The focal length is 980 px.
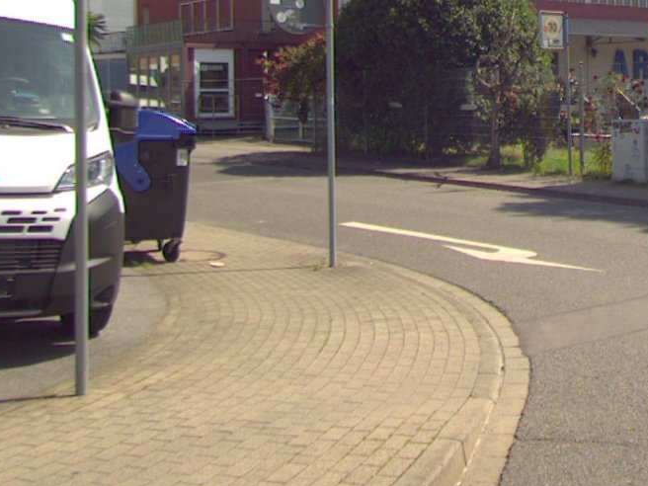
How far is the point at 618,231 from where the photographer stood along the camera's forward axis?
11501mm

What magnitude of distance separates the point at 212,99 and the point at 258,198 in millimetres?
27304

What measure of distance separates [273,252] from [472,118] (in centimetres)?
1169

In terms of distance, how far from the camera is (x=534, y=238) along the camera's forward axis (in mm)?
11225

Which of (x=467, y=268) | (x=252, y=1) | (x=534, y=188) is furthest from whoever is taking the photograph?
(x=252, y=1)

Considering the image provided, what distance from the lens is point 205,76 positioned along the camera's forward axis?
4366 centimetres

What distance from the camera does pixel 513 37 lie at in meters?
21.8

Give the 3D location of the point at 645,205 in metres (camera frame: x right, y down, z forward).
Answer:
(4.96, -0.50, 14.67)

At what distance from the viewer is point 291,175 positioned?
2132 cm

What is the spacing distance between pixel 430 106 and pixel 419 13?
6.72 ft

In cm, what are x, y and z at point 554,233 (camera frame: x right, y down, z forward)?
(277, -8, 1159)

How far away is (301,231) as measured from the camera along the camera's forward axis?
1297cm

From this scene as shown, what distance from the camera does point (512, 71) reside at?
19118 mm

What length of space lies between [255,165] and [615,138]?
10.2m

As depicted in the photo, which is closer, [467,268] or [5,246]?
[5,246]

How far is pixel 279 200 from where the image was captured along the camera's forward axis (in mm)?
16724

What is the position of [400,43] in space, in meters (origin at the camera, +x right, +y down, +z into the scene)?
(1.74, -4.32, 21.98)

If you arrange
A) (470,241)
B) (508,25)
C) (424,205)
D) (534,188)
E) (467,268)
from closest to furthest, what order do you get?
(467,268) → (470,241) → (424,205) → (534,188) → (508,25)

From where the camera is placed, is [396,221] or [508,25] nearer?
[396,221]

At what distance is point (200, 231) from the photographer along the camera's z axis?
13.1 m

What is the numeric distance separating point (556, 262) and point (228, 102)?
29.5 m

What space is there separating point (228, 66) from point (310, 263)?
94.9ft

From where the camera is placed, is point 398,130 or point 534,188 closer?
point 534,188
